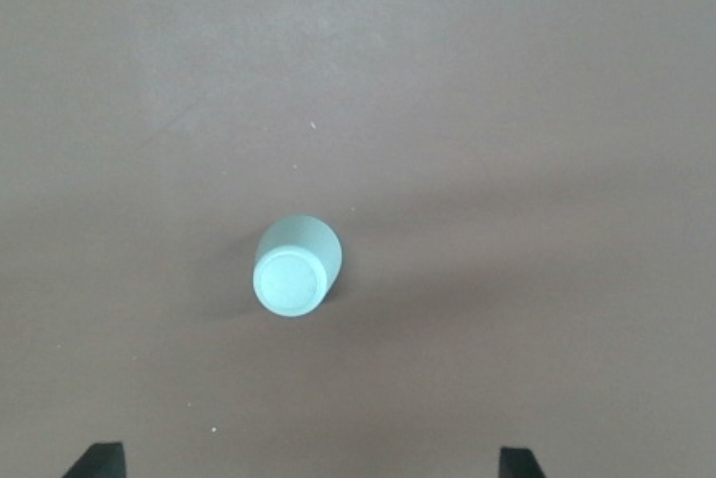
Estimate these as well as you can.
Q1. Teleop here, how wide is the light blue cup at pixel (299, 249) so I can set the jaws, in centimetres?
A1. 6.5 cm

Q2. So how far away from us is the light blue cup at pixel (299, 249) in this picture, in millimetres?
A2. 481 mm

